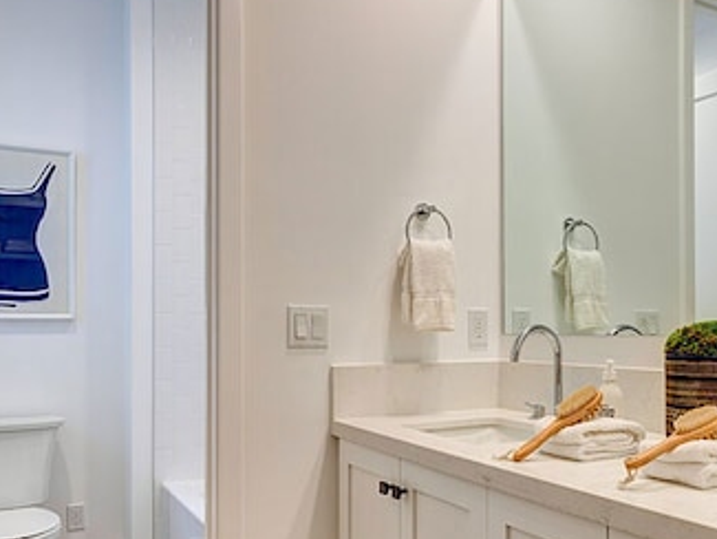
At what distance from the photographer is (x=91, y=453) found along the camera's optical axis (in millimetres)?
3453

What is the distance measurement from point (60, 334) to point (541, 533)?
2.68 metres

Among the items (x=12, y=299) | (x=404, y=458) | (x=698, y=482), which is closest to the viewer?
(x=698, y=482)

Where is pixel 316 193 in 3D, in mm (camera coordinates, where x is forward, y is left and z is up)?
(2044, 97, 191)

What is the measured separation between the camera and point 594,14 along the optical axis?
2113mm

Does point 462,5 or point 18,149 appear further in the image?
point 18,149

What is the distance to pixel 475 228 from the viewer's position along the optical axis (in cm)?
225

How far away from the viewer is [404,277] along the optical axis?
6.84 feet

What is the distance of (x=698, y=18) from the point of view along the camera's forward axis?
1.74m

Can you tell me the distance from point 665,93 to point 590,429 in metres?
0.92

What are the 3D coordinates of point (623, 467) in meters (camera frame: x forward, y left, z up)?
(1.30, -0.47, -0.35)

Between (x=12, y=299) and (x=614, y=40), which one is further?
(x=12, y=299)

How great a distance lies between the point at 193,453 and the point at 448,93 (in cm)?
192

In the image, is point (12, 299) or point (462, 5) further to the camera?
point (12, 299)

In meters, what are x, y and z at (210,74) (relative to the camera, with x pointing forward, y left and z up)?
(1.98, 0.34, 0.46)

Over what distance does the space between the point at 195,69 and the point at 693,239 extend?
240 cm

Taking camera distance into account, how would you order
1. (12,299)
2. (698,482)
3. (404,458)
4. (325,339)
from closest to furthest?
(698,482) → (404,458) → (325,339) → (12,299)

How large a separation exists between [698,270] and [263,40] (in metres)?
1.19

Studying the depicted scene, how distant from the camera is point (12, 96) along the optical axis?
3435mm

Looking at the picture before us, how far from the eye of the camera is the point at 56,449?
3400mm

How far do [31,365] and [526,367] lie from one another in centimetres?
216

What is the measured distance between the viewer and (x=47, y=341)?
11.2 ft

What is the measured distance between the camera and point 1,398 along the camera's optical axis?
333 cm
